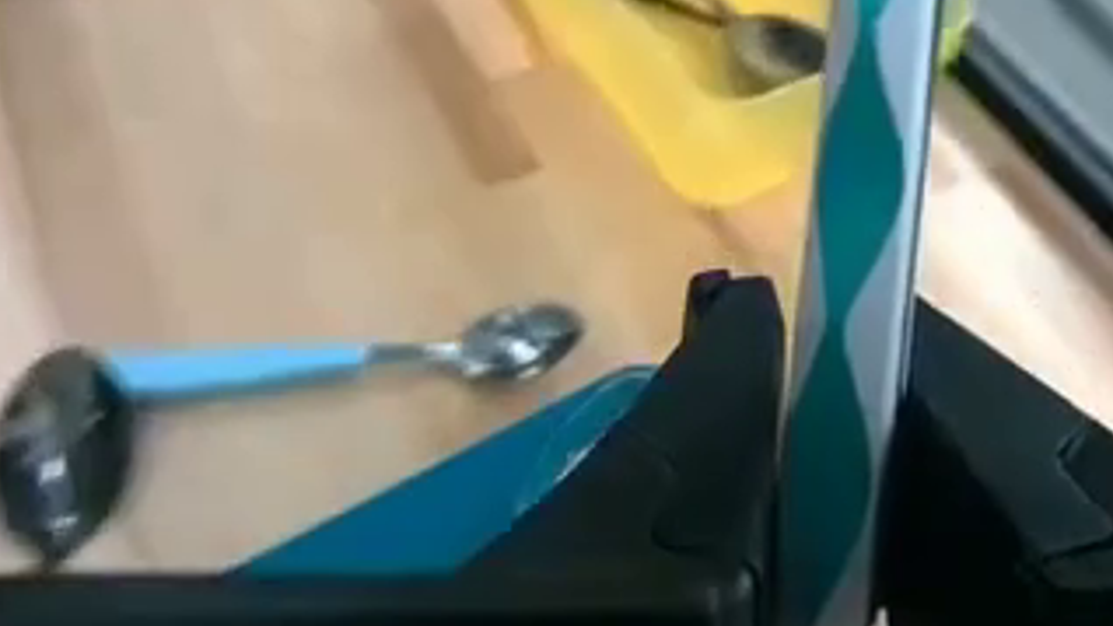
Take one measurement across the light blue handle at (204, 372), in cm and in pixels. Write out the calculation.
Physical size: about 7.2 cm
Endpoints: (114, 376), (362, 366)
Size in pixels = sqrt((362 - 114)^2 + (376 - 366)^2) = 248 px
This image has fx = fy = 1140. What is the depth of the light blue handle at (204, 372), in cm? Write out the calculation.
Distance = focal length * physical size / size in pixels = 1140 * 7.2 / 248 = 33.1 cm
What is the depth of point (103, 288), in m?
0.371
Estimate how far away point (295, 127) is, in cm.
42.9
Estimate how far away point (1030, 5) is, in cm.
195.2
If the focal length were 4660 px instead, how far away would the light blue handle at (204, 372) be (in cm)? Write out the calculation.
Distance = focal length * physical size / size in pixels = 4660 * 7.2 / 248 = 135.3 cm
